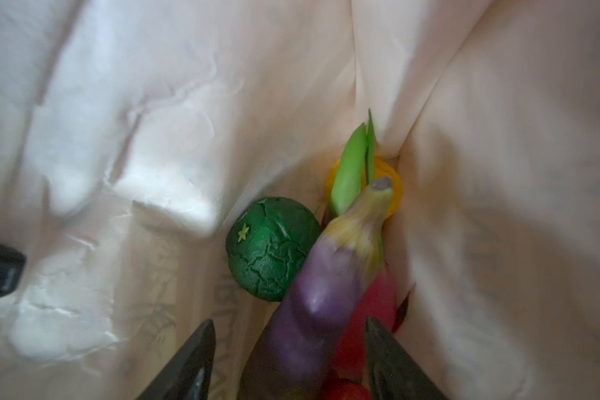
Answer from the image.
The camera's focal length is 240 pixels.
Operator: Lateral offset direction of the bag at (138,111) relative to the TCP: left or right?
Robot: I'd say left.
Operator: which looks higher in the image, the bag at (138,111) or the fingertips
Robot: In the image, the bag at (138,111) appears higher than the fingertips.
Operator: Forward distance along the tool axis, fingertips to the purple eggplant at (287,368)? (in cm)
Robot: Approx. 1.2 cm.
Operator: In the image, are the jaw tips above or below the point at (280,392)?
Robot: In the image, the jaw tips are above the point at (280,392).
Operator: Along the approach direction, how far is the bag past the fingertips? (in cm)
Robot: Still 2.8 cm.
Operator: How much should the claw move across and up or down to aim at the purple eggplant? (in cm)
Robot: It needs 0.1 cm right and 4.2 cm down.
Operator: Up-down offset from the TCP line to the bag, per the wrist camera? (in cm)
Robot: A correction of 7.5 cm up.
